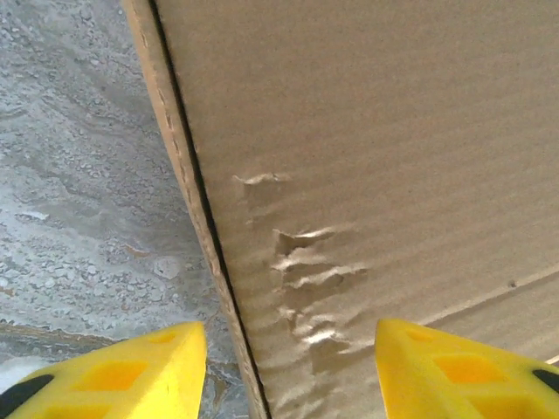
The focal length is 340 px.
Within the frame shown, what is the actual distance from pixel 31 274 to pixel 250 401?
109 millimetres

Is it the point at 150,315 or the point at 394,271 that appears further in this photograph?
the point at 394,271

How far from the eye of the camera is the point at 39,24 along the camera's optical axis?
0.123m

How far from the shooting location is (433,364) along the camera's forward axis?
68mm

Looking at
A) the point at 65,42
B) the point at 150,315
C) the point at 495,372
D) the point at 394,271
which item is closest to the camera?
the point at 495,372

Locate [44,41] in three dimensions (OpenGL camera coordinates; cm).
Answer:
(-8.8, 6.2, -12.4)

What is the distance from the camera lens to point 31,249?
0.132 meters

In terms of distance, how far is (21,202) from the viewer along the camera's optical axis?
0.424 ft

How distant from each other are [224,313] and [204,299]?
0.035 ft

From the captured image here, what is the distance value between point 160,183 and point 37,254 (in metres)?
0.054

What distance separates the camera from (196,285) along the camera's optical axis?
15.0cm

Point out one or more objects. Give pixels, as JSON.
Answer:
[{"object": "box", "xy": [393, 175]}]

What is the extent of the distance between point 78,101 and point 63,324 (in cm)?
8.9

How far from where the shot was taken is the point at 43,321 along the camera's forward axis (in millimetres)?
137

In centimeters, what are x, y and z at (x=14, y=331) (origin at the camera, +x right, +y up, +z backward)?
(-10.7, -4.8, -13.5)

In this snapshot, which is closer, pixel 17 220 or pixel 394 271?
pixel 17 220

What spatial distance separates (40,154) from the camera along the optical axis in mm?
129

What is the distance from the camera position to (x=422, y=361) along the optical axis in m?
0.068
